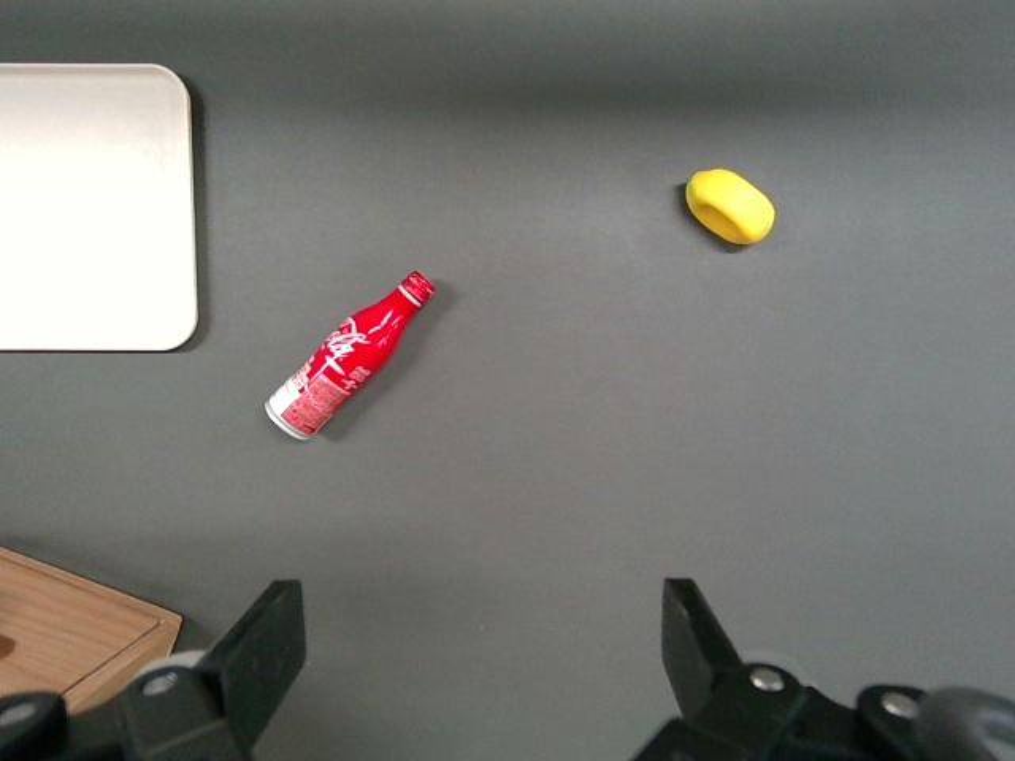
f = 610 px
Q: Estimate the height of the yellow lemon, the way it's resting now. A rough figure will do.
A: approximately 2 inches
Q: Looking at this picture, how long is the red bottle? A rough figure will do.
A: approximately 7 inches
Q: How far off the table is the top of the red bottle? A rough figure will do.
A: approximately 2 inches
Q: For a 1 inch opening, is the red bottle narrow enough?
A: no
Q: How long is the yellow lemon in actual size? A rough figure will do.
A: approximately 3 inches
